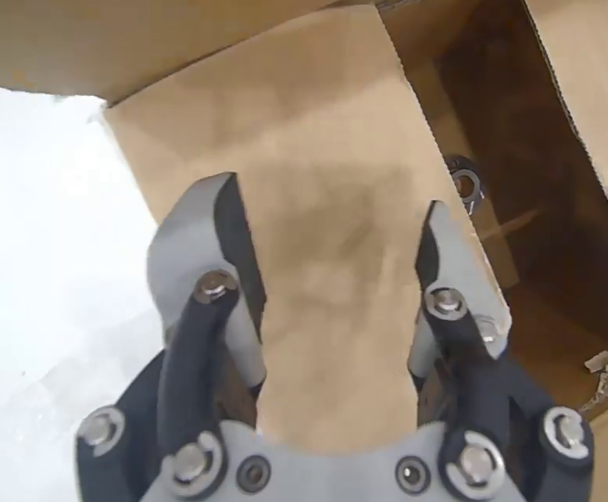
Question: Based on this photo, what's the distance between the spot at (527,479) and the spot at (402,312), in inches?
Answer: 3.5 inches.

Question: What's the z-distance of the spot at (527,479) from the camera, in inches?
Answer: 2.7 inches.

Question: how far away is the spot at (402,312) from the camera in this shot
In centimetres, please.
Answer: 15.6 centimetres.

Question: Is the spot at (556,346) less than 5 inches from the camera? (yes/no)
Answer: No.

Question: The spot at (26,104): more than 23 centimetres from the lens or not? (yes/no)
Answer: Yes.

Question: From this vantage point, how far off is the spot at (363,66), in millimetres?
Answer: 150 millimetres.

